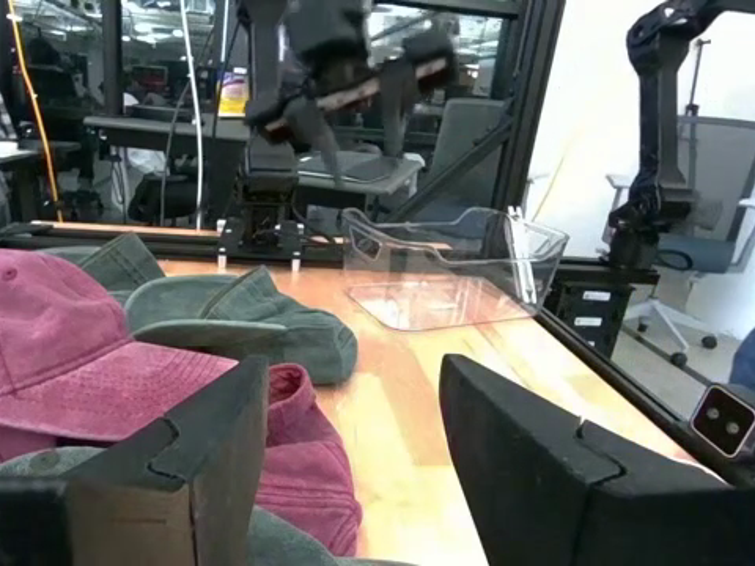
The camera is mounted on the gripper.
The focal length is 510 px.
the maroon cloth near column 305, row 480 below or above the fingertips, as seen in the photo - below
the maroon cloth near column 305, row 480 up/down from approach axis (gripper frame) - 0.16 m down
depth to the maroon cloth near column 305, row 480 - 0.31 m
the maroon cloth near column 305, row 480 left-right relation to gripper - left
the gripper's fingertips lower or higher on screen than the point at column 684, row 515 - higher
